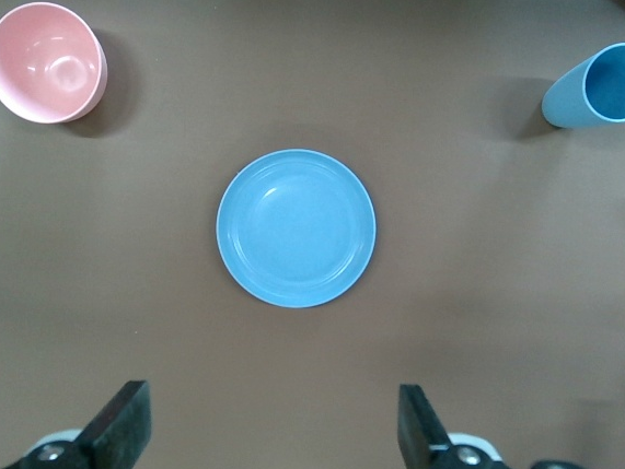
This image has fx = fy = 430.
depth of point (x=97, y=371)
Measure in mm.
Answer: 574 millimeters
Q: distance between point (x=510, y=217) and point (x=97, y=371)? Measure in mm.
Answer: 593 millimeters
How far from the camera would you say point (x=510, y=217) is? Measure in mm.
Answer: 552 millimeters
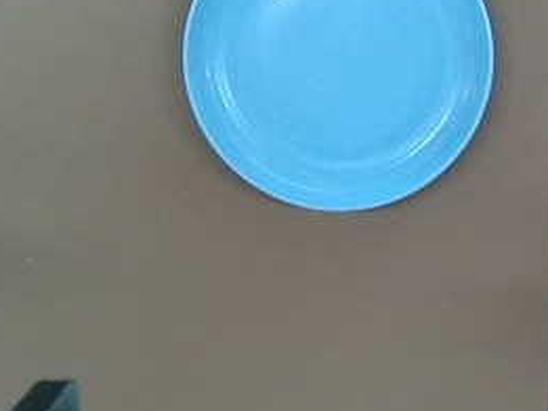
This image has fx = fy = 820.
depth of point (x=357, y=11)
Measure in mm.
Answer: 526 millimeters
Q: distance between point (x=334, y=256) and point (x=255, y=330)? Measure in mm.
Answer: 78 millimeters
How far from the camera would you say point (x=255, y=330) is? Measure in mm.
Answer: 593 millimeters
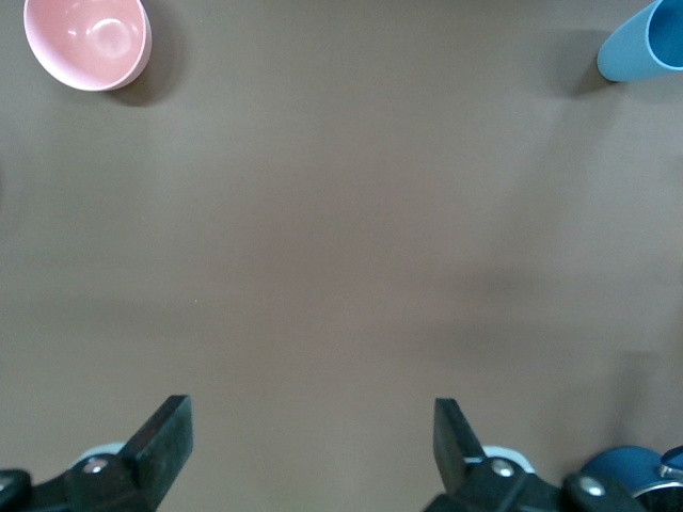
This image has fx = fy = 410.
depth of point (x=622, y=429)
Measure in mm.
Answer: 602 millimeters
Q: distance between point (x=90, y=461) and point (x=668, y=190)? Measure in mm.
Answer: 670 millimeters
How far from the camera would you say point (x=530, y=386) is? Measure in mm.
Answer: 591 millimeters
